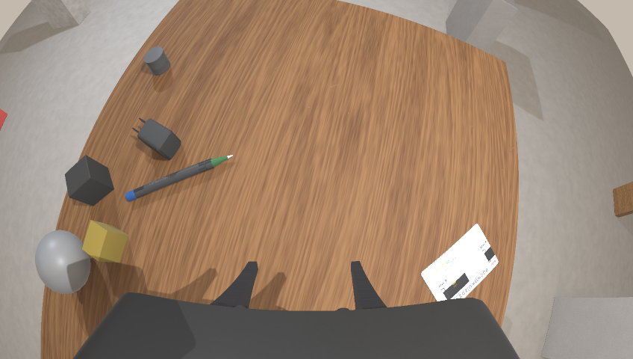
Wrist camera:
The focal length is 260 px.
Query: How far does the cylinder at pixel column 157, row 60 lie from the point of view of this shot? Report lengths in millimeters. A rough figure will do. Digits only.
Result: 255
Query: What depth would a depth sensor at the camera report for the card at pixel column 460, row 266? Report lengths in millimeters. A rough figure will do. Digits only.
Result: 229
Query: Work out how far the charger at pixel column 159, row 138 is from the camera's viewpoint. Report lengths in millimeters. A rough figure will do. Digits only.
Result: 217
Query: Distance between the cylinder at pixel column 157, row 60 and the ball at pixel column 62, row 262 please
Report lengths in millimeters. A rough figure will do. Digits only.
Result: 243
